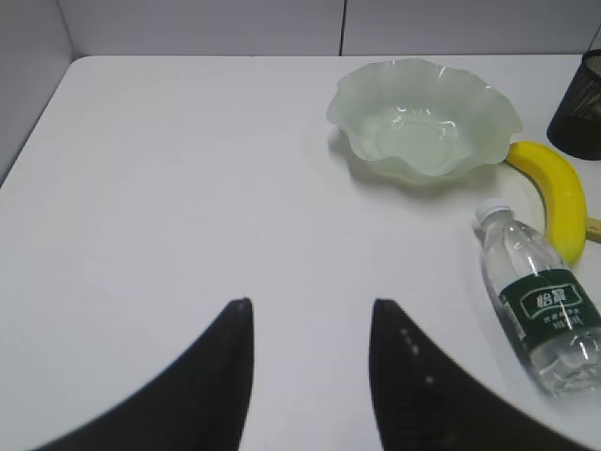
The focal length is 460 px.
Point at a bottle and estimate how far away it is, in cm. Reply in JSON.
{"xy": [556, 319], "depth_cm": 33.8}
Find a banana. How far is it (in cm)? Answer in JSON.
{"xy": [556, 178], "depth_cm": 48.5}
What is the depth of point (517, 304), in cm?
36.5
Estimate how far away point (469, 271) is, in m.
0.435
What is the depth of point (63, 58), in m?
0.647
